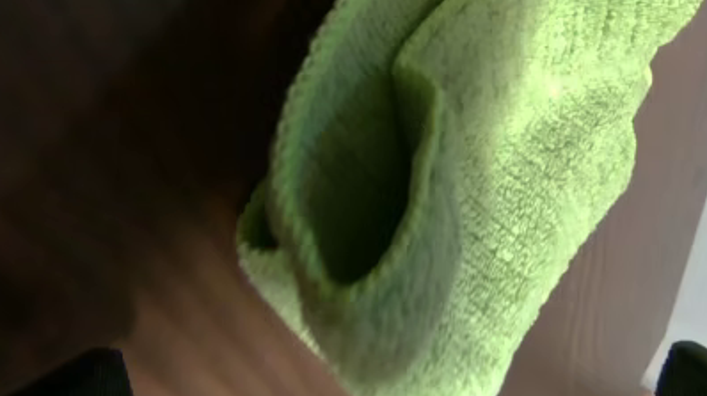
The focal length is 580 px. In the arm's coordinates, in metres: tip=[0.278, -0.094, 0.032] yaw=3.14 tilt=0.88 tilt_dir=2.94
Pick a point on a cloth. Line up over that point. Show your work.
Cloth: at (443, 185)
Spot straight below the gripper: (376, 371)
Error right in the picture ≈ 0.020 m
Error up in the picture ≈ 0.025 m
Picture right, in the arm's axes = (cos(yaw), sin(yaw)) = (cos(3.14), sin(3.14)) = (-1.000, 0.002)
Picture up, in the arm's axes = (-sin(yaw), cos(yaw)) = (-0.002, -1.000)
Move = error right × picture right + error up × picture up = 0.020 × (-1.000, 0.002) + 0.025 × (-0.002, -1.000) = (-0.020, -0.025) m
Goal = tip + move = (0.278, -0.094) + (-0.020, -0.025) = (0.258, -0.119) m
Length of the move = √((-0.020)² + (-0.025)²) = 0.032 m
Already lined up (within 0.02 m)? 0.032 ≥ 0.02, so no
